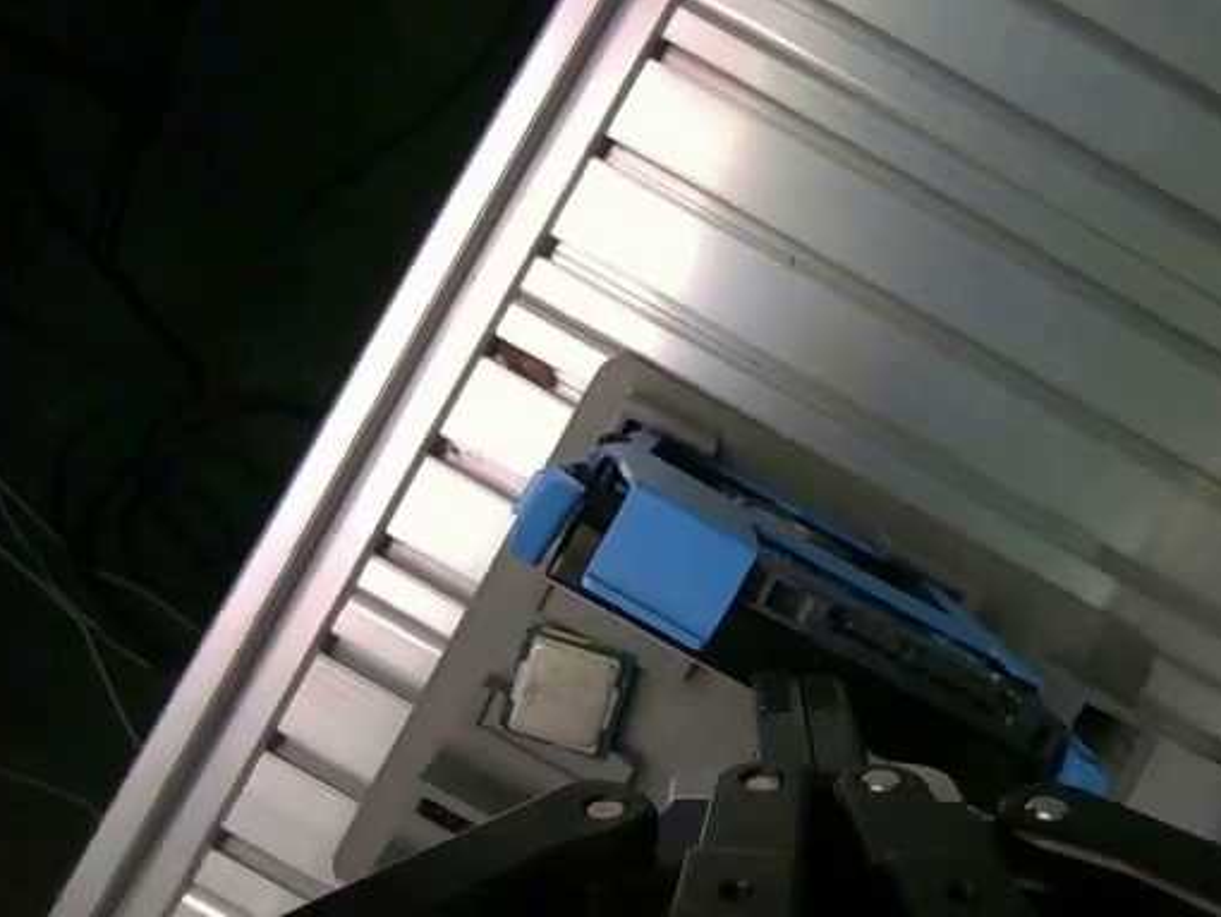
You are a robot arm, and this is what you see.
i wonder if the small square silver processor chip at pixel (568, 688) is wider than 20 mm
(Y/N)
Y
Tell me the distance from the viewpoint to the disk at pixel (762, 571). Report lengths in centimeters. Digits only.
17.6
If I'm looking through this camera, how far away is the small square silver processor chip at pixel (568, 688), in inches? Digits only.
12.3
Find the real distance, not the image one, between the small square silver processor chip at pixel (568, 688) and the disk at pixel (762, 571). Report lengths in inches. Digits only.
6.4
